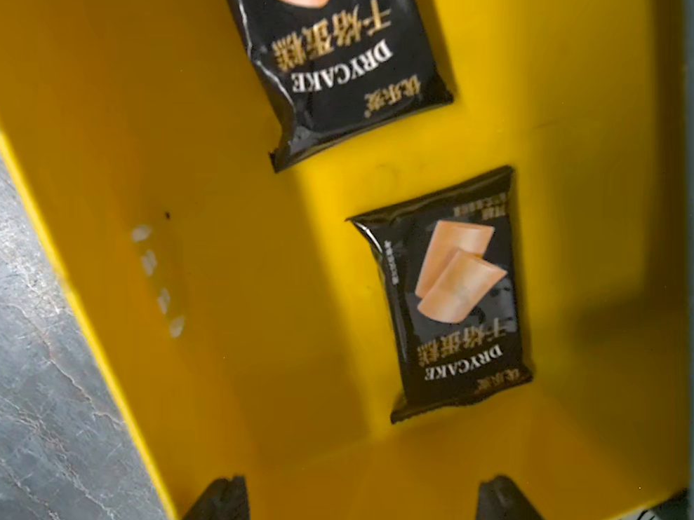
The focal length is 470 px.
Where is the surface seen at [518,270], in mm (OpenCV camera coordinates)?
(60, 3, 162)

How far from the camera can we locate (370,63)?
127mm

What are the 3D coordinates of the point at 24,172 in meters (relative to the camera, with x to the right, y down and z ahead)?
(-0.057, -0.015, 0.085)

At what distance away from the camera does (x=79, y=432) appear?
307 mm

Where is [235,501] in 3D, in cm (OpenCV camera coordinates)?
(-2.1, 4.2, 9.3)

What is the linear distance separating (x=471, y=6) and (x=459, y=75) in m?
0.018

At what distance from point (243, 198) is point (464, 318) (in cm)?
8.2

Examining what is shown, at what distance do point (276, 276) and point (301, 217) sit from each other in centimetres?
2.0

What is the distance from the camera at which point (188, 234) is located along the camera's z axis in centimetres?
14.2

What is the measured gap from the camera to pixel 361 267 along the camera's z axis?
0.505 ft

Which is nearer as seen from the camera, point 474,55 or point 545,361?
point 474,55

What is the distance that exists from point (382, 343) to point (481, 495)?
0.232 ft

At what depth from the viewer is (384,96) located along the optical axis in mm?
131

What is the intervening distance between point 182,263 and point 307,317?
42 millimetres

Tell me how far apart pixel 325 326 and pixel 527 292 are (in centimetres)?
7.2

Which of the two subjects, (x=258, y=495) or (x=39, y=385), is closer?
(x=258, y=495)

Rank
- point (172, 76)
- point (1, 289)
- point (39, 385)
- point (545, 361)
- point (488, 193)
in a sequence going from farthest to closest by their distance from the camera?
1. point (39, 385)
2. point (1, 289)
3. point (545, 361)
4. point (488, 193)
5. point (172, 76)

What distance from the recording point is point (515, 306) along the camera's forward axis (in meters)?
0.163

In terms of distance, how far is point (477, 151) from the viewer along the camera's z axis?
0.147 m

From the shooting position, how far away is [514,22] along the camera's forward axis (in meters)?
0.136

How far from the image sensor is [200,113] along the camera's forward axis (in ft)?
0.435

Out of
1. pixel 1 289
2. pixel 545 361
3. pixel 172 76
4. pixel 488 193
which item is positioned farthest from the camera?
pixel 1 289

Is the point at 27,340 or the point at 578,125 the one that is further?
the point at 27,340
